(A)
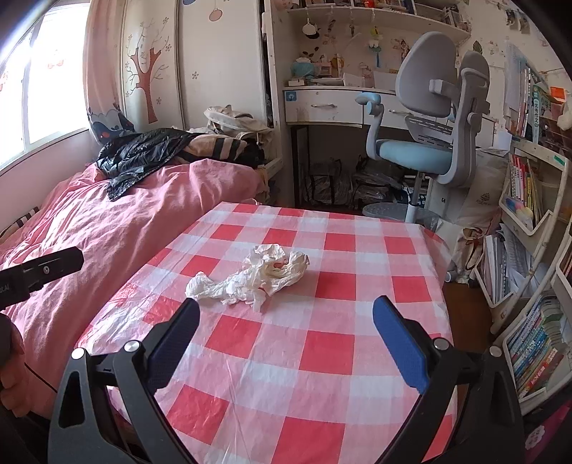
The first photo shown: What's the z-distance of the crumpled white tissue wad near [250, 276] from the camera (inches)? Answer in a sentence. That's 11.1 inches.
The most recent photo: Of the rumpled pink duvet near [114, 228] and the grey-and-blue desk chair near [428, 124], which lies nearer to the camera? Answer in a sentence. The rumpled pink duvet is closer.
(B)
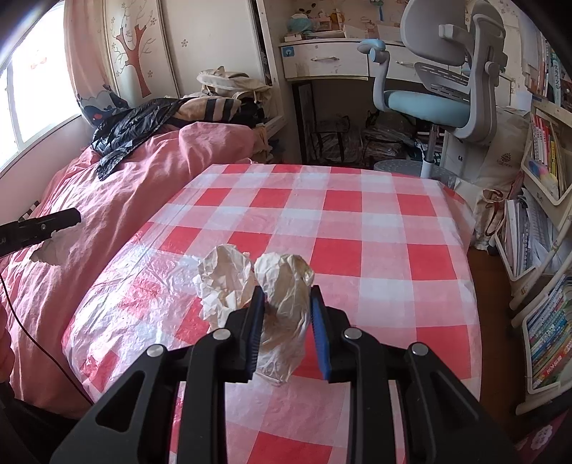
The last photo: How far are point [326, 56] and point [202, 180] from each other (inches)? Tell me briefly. Straight line: 34.4 inches.
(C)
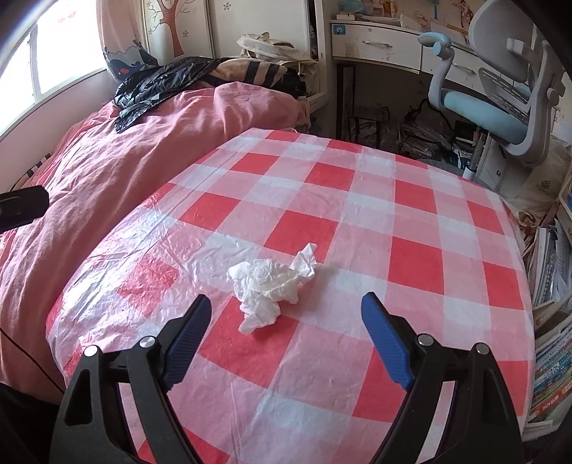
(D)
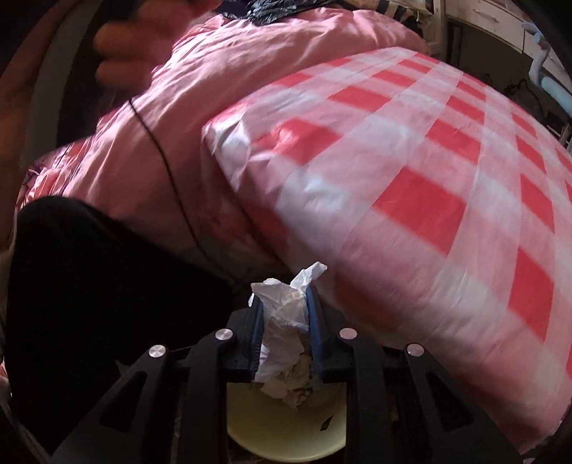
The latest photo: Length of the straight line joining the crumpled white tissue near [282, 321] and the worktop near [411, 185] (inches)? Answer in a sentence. I get 4.8 inches.
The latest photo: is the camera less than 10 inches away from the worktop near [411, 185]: Yes.
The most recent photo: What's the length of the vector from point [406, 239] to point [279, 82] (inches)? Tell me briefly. Around 10.3 inches.
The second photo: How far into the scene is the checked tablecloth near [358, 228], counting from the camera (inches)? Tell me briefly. Close to 10.6 inches.
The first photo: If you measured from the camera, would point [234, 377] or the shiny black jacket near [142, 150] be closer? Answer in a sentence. Pretty sure it's point [234, 377].
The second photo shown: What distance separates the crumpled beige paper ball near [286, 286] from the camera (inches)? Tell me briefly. Depth: 4.2 inches.
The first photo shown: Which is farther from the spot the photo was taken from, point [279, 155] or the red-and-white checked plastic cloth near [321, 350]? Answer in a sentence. That's point [279, 155].
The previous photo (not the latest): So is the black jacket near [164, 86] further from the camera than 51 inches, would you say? No.
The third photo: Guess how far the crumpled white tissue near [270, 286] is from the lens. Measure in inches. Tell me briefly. Around 6.0 inches.
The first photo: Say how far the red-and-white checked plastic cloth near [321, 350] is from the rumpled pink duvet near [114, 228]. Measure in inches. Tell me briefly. 18.2 inches
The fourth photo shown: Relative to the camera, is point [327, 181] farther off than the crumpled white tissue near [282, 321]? Yes.
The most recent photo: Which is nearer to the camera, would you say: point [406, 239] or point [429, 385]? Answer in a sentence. Point [429, 385] is nearer the lens.
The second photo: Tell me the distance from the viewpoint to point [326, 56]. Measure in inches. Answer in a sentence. The depth is 29.3 inches.
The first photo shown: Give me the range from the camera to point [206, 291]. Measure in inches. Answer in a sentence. It's roughly 11.5 inches from the lens.
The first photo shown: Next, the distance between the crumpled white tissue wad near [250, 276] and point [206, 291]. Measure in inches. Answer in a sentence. That's roughly 2.8 inches.
